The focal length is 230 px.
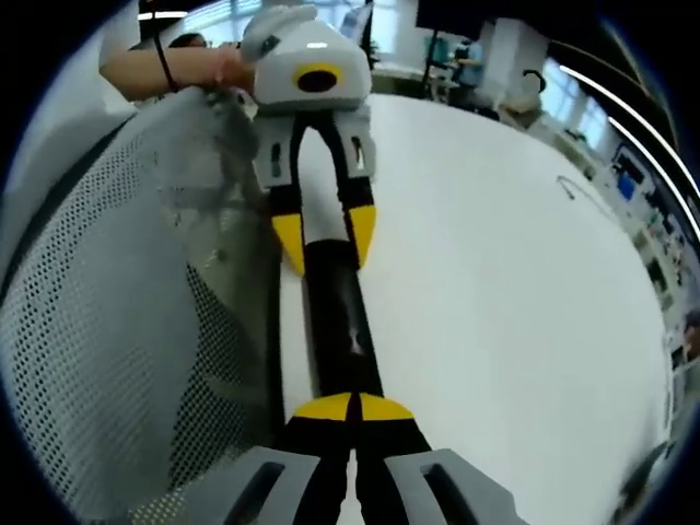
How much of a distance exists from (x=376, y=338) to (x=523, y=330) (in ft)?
0.457

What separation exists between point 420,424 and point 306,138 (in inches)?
15.49

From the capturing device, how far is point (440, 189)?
0.857 feet

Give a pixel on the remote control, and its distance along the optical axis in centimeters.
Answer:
(341, 306), 15.2 centimeters

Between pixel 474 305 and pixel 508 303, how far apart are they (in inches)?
1.65

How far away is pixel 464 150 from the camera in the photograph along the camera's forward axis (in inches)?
13.79

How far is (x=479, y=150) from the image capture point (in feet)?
1.195

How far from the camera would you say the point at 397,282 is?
184mm

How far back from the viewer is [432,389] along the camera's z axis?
0.460ft

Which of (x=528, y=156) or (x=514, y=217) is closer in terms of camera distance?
(x=514, y=217)

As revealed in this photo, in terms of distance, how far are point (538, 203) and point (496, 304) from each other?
27.1 cm

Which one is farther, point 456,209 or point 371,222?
point 456,209

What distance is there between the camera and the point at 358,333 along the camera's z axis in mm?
143

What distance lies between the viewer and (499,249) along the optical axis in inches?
8.45

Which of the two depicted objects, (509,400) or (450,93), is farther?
(450,93)

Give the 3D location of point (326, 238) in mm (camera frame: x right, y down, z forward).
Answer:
(-19, -34, 185)

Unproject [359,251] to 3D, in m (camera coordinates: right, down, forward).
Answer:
(0.007, -0.022, 0.173)

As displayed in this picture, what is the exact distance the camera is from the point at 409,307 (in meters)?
0.173
